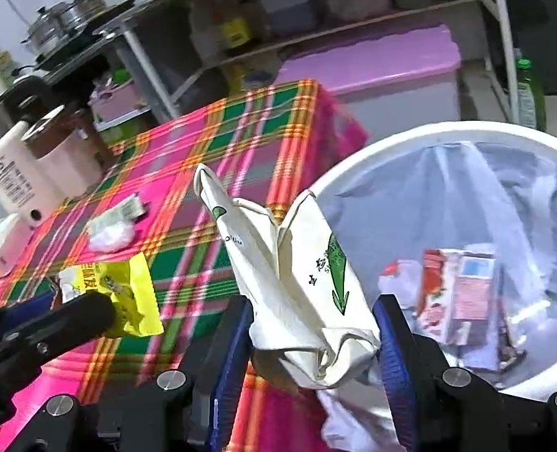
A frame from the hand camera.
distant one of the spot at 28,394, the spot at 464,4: the spot at 464,4
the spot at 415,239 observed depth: 32.8 cm
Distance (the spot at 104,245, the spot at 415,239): 31.0 cm
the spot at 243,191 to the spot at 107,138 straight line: 109.3 cm
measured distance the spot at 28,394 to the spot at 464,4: 139.7 cm
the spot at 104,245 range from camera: 37.5 cm
